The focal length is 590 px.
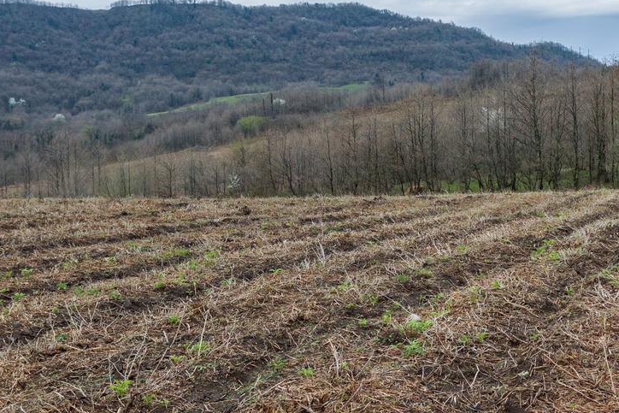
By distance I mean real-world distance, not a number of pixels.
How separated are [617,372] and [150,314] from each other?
18.9ft

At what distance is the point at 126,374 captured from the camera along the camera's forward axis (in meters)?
6.25

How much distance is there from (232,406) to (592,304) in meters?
4.83

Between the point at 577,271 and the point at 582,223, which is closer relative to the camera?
the point at 577,271

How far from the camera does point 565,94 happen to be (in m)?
53.0

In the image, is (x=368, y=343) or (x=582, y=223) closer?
(x=368, y=343)

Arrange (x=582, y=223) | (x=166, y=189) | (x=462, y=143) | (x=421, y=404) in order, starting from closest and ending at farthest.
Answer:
(x=421, y=404)
(x=582, y=223)
(x=462, y=143)
(x=166, y=189)

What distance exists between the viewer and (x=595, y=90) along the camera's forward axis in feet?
166

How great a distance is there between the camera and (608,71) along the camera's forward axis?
2124 inches

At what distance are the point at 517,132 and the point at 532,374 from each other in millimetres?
51680

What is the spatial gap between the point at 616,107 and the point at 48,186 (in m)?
66.8

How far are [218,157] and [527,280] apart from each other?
76.2 m

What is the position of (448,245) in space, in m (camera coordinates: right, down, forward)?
(2.70, 0.76, 11.19)

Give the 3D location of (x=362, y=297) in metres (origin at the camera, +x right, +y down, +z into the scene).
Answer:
(0.76, 1.27, 8.20)

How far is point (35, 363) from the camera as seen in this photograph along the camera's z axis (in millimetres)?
6613

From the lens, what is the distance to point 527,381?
18.3 feet

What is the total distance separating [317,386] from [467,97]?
63.1 m

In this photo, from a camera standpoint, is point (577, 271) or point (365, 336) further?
point (577, 271)

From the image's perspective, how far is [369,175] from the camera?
6168 centimetres

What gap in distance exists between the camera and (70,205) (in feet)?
66.6

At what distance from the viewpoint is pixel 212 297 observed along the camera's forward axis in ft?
28.0

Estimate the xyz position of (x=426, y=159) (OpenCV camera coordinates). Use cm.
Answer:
(1200, -480, 5971)

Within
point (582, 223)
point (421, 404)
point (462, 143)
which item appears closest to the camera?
point (421, 404)
